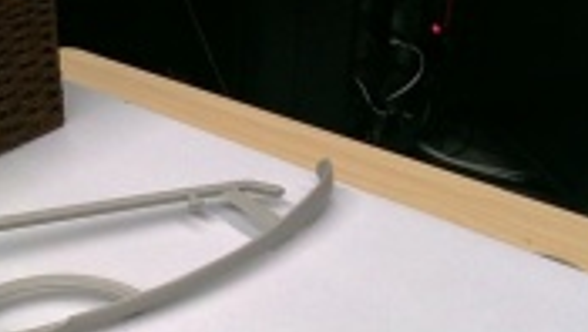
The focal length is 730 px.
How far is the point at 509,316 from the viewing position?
1.333 feet

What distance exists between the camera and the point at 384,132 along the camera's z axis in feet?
6.153

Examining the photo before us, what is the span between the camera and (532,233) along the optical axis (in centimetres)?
51.6

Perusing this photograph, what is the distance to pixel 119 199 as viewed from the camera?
0.463 metres

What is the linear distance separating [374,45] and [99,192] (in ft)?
4.600

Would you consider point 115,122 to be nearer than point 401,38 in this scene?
Yes

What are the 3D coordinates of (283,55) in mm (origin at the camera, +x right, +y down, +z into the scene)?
(-32, -264, 1785)

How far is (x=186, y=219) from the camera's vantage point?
1.536 ft

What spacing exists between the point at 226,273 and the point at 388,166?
0.678 ft

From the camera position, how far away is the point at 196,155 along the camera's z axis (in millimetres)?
543

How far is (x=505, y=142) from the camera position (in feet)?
5.877

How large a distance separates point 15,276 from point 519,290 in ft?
0.933

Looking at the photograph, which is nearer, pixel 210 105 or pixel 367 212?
pixel 367 212

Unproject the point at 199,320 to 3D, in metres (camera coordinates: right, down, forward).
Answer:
(-0.051, 0.083, 0.385)

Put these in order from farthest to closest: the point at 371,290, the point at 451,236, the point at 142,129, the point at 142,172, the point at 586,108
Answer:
the point at 586,108
the point at 142,129
the point at 142,172
the point at 451,236
the point at 371,290

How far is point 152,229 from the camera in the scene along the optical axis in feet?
1.494

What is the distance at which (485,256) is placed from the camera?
17.84 inches

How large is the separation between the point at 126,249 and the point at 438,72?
152.3cm

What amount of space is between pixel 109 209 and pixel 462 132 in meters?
1.533

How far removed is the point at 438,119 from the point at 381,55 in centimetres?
22.4

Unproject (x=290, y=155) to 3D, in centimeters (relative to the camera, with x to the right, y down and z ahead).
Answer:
(-0.5, -0.8, 59.1)

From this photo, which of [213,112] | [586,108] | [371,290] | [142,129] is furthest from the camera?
[586,108]
